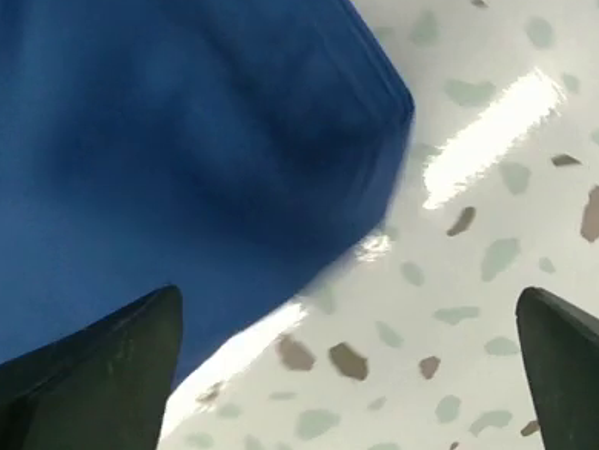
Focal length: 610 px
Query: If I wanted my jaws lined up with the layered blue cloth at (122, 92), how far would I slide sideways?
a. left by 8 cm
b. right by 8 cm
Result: a. left by 8 cm
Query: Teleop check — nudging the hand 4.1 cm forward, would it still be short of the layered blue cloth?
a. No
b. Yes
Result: b. Yes
